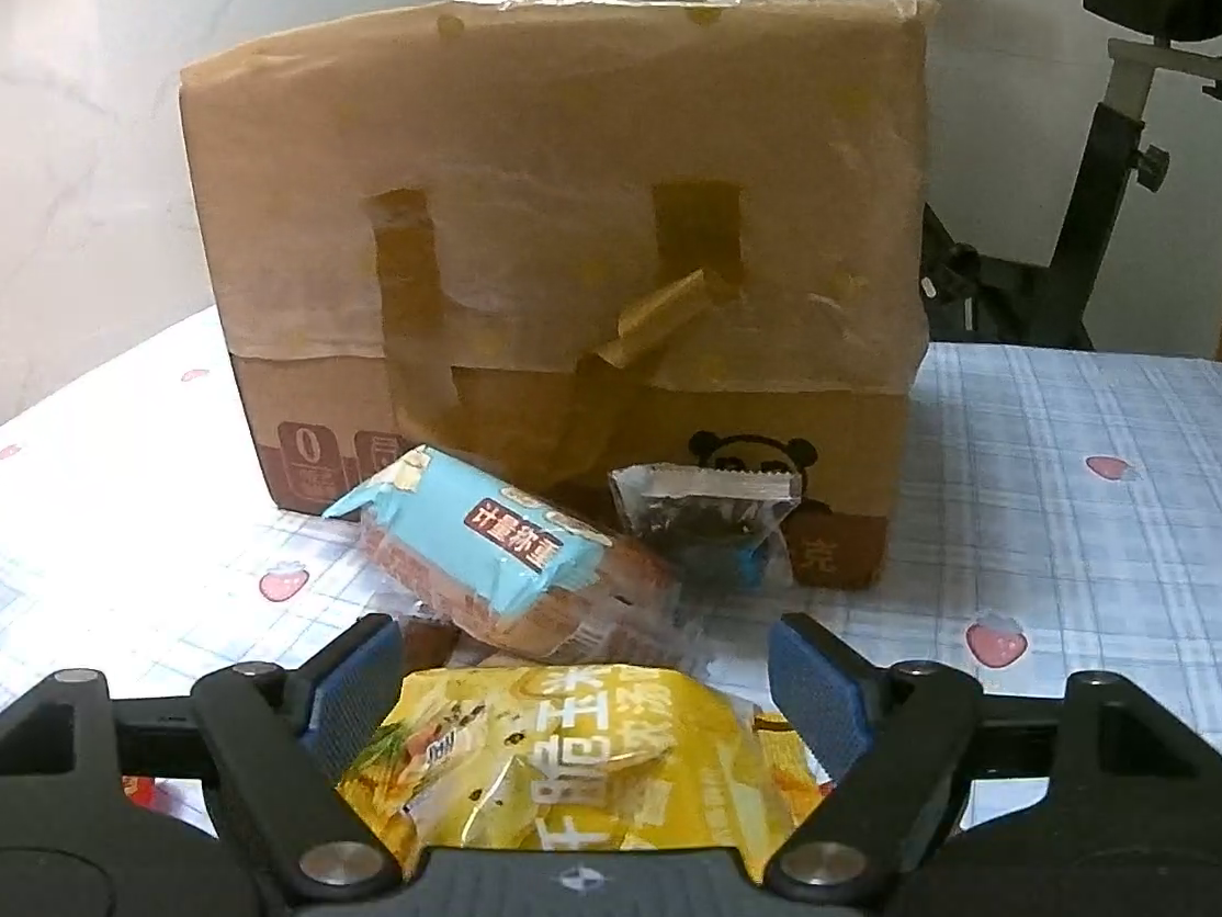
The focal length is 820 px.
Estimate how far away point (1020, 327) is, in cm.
101.4
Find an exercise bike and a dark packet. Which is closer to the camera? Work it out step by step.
Exercise bike: pixel (1129, 144), depth ≈ 78.1 cm
Dark packet: pixel (710, 522), depth ≈ 27.3 cm
Depths: 27.3 < 78.1
Answer: dark packet
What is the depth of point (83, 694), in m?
0.078
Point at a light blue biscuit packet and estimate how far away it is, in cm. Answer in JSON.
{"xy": [479, 544], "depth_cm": 23.4}
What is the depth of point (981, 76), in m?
1.156
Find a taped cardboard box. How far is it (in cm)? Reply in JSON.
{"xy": [556, 193], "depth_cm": 27.1}
